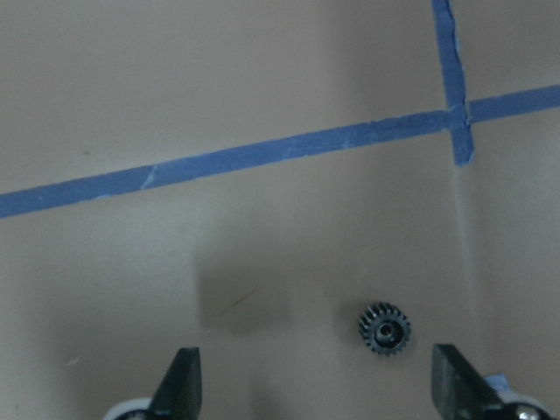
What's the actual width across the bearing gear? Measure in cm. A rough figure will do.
2 centimetres
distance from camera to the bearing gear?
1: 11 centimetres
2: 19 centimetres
2: 19 centimetres
